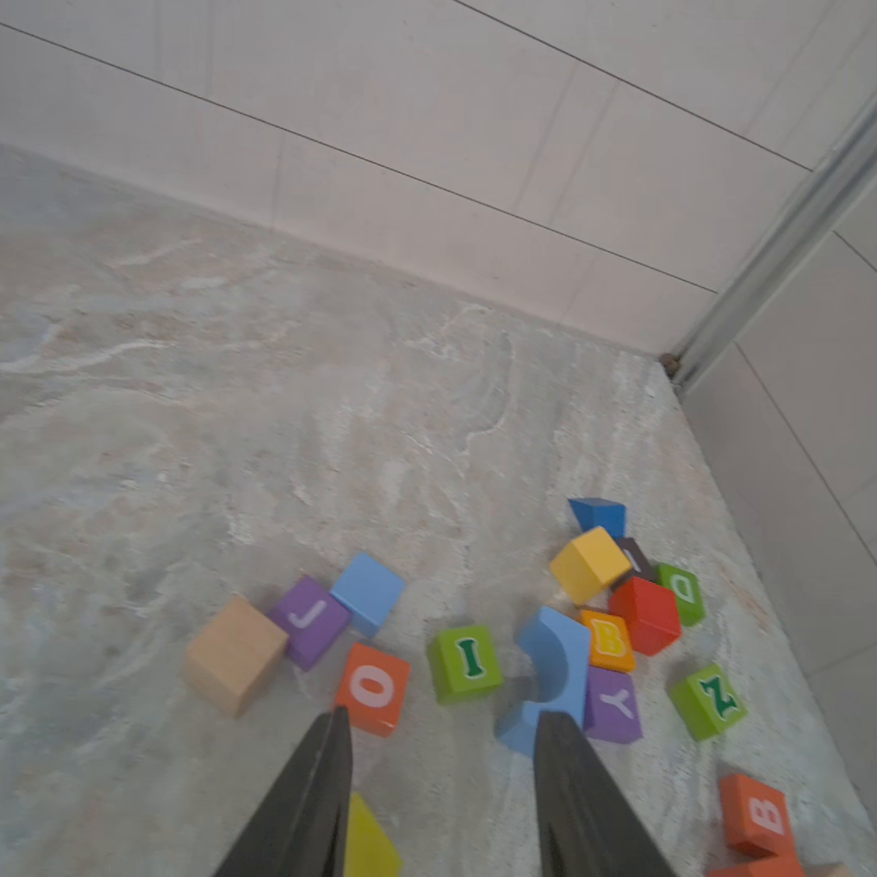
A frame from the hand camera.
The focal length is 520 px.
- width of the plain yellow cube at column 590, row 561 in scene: 4.2 centimetres.
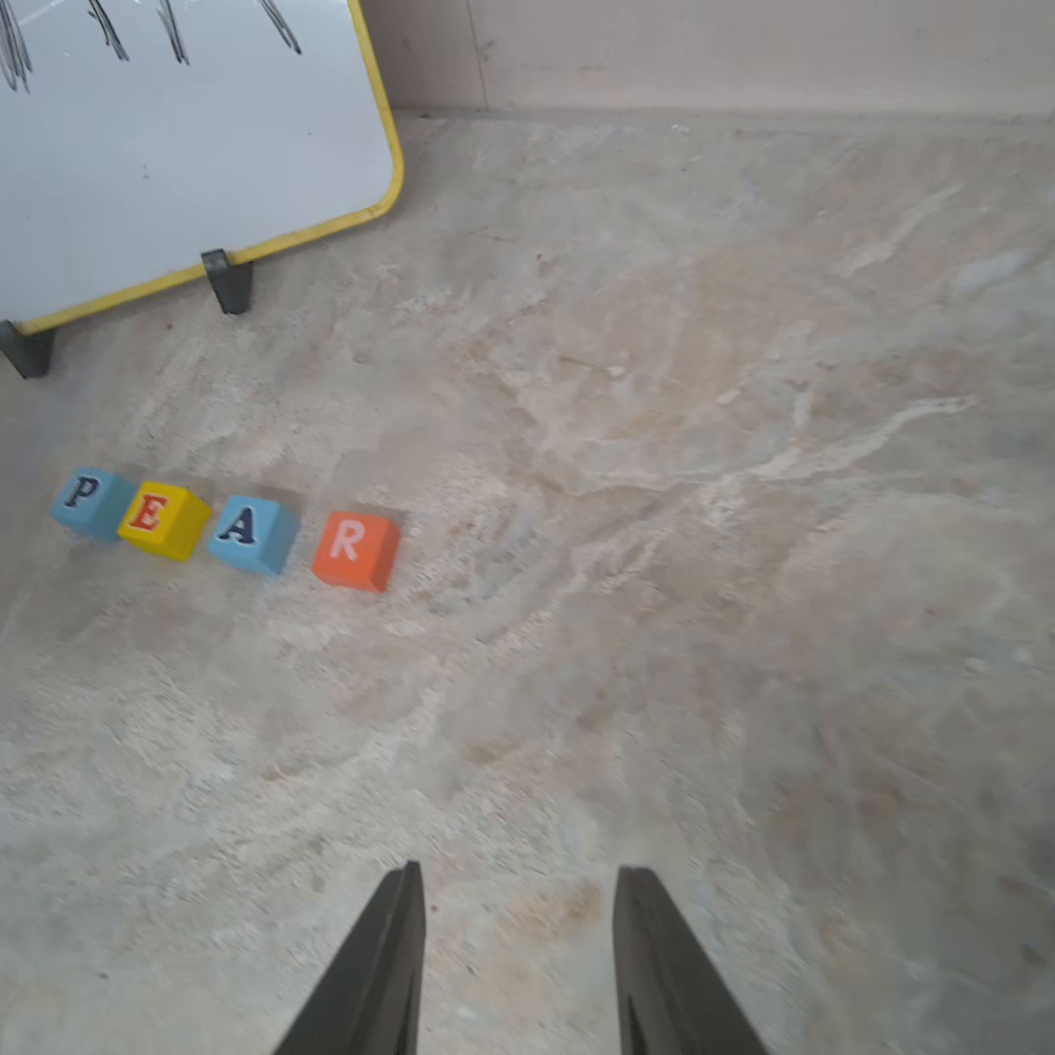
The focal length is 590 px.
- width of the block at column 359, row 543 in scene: 3.4 centimetres.
